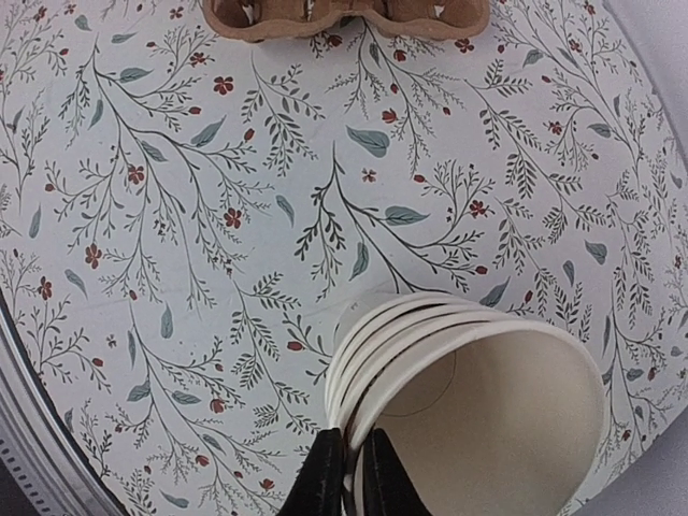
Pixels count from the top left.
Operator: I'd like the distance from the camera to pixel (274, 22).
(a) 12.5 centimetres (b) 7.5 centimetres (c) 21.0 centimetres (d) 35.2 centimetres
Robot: c
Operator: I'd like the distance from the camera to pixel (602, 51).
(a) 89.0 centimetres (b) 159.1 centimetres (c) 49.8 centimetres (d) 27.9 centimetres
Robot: d
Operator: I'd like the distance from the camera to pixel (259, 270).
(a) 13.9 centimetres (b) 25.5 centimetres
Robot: b
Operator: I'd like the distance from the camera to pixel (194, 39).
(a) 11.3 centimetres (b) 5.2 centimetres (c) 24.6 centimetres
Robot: c
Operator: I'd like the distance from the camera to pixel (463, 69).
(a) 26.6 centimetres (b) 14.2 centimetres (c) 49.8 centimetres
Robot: a
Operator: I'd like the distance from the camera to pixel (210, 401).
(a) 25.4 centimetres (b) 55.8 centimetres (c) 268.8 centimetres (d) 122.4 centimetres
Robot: a
